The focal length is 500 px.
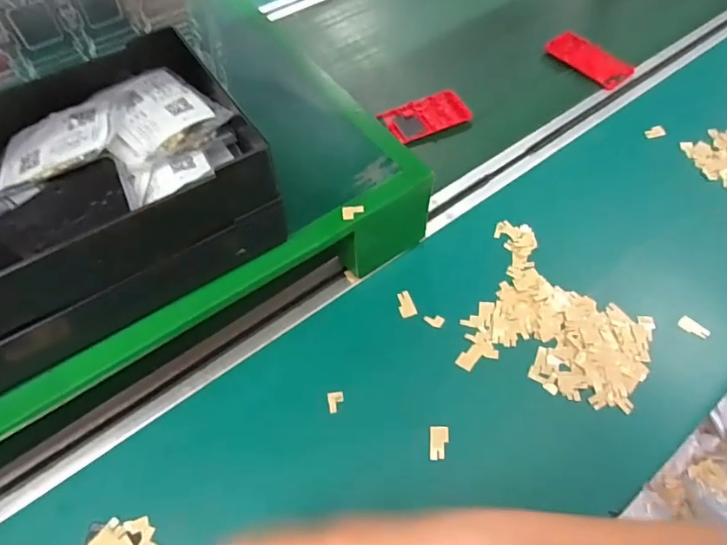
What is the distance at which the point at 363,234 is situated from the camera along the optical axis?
453mm

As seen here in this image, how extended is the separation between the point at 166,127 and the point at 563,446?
0.413 m

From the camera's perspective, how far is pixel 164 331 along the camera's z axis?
397mm

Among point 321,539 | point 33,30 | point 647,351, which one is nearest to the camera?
point 321,539

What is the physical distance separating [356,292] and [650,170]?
0.400 metres

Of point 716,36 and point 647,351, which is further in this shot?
point 716,36

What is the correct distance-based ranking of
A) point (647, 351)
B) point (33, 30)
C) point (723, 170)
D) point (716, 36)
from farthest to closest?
point (716, 36) → point (723, 170) → point (647, 351) → point (33, 30)

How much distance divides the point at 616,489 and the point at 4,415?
46.6 centimetres

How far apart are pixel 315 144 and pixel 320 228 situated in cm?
9.4

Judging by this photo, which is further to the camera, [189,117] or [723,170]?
[723,170]

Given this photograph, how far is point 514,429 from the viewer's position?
0.452 m

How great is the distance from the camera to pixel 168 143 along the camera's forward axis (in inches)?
13.65

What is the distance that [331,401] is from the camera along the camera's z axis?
1.509ft

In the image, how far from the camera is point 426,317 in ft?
1.645

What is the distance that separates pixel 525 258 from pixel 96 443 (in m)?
0.440

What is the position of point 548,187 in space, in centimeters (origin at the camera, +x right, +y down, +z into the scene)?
(22.3, -10.2, 58.9)

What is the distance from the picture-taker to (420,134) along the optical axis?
0.628 metres

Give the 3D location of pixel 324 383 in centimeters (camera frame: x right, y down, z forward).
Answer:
(-3.5, 10.2, 47.5)

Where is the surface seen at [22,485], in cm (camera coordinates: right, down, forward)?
(-27.3, 17.0, 42.7)

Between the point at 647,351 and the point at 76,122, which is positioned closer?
the point at 76,122

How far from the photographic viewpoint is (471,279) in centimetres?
52.4

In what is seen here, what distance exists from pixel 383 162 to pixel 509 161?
0.708ft

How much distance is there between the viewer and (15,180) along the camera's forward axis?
1.149ft
